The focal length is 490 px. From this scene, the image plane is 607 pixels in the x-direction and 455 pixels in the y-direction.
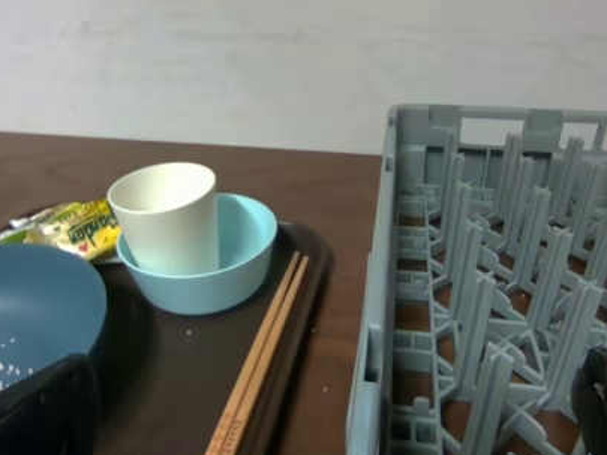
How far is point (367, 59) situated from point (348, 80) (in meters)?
0.034

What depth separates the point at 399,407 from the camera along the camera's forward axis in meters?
0.271

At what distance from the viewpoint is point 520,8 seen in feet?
1.639

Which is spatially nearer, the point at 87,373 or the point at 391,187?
the point at 87,373

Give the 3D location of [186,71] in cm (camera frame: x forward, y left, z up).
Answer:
(61.2, 14.5, 19.6)

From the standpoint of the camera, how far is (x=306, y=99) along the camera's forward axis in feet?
1.966

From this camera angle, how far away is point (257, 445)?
269mm

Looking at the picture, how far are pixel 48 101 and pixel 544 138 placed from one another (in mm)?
624

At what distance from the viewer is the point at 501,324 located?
320 millimetres

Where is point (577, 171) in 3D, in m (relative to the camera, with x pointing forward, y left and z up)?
(0.463, -0.271, 0.056)

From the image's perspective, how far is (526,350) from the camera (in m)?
0.308

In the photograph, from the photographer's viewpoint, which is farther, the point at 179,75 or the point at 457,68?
the point at 179,75

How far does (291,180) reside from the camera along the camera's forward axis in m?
0.553

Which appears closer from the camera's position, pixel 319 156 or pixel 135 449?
pixel 135 449

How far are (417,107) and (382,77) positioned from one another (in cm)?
11.6

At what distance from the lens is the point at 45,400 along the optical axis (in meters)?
0.079

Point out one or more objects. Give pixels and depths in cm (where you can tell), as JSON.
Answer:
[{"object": "rack", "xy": [573, 279]}, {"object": "chopsticks", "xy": [258, 361], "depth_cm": 31.7}]

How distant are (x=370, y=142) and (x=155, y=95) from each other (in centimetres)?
28.7
